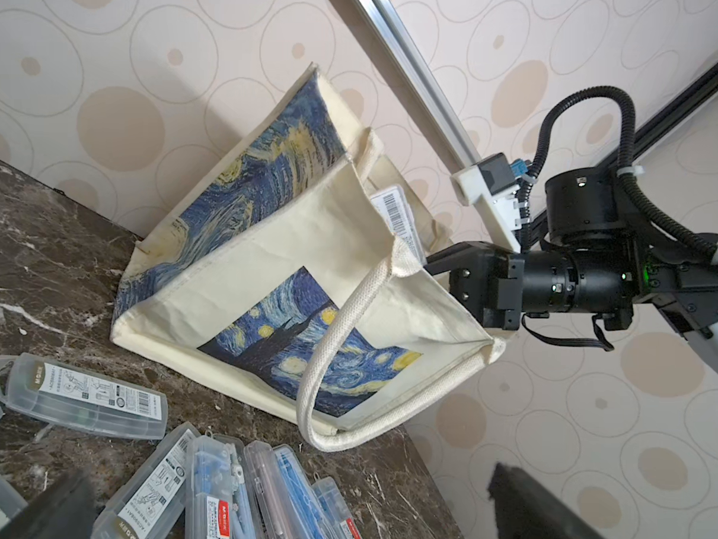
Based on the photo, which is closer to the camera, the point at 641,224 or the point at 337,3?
the point at 641,224

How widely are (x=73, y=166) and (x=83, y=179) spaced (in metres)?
0.020

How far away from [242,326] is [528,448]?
2.219ft

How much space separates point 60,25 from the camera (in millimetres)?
374

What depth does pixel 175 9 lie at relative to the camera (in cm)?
41.9

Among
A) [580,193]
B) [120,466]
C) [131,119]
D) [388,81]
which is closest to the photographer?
[120,466]

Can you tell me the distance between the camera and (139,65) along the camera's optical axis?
433mm

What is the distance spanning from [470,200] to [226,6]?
0.347 metres

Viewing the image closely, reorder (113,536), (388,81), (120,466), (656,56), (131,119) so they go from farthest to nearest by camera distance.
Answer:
(656,56)
(388,81)
(131,119)
(120,466)
(113,536)

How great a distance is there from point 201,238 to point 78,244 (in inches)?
5.80

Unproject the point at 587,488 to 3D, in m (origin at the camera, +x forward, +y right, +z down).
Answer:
(0.760, 0.378, 0.348)

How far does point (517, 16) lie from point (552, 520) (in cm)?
70.7

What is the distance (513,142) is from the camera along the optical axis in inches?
31.12

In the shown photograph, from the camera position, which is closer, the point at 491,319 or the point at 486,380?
the point at 491,319

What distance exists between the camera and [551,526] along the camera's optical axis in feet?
0.268

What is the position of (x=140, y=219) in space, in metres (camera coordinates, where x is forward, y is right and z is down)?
(0.539, -0.324, -0.069)

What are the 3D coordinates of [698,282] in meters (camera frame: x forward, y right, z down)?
(0.368, 0.263, 0.009)

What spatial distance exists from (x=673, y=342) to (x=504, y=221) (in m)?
0.578

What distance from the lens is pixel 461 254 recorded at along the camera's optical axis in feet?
1.304

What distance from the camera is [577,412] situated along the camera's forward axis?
0.811 meters

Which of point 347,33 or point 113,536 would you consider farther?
point 347,33

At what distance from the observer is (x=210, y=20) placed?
17.47 inches

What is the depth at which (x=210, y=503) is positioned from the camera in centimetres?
29.9
